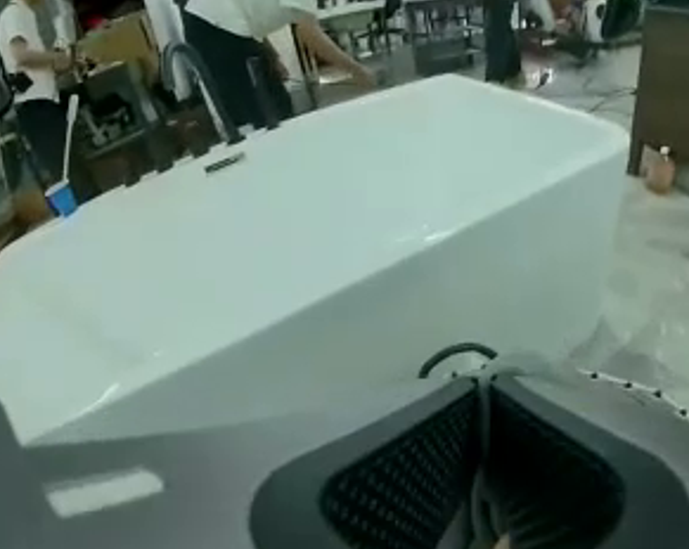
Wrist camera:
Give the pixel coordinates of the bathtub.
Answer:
[292, 242]
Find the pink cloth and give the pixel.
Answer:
not found
